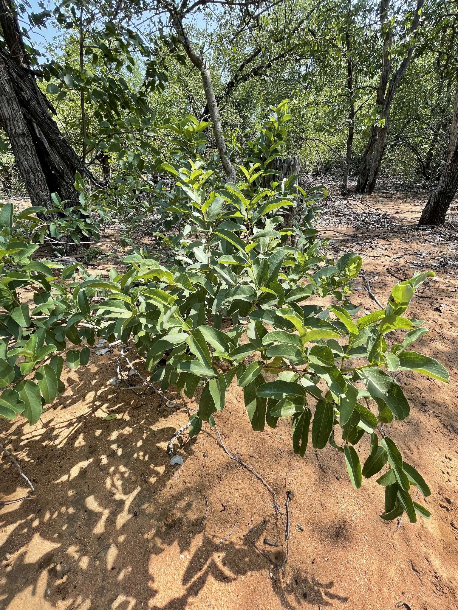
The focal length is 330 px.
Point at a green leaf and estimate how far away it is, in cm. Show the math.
Location: (385, 390)
Opposite edges: (364, 368), (408, 414)
Size in pixels = sqrt((408 - 364)^2 + (414 - 368)^2) = 64 px
Physical size ≈ 8.4 cm
Distance = focal length * physical size / size in pixels = 330 * 8.4 / 64 = 43.3 cm
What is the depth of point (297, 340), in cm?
46.5
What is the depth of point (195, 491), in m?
0.782
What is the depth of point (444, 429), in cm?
91.9
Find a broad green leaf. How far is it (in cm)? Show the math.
Location: (255, 404)
Opposite edges: (253, 379), (258, 430)
Size in pixels = sqrt((258 - 253)^2 + (430 - 379)^2) = 51 px
Physical size ≈ 8.4 cm
Distance = focal length * physical size / size in pixels = 330 * 8.4 / 51 = 54.4 cm
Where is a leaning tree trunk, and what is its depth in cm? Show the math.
Location: (372, 160)
Opposite edges: (362, 194), (385, 119)
Size in pixels = sqrt((385 - 362)^2 + (194 - 119)^2) = 78 px
Physical size ≈ 100.8 cm
Distance = focal length * physical size / size in pixels = 330 * 100.8 / 78 = 426.5 cm
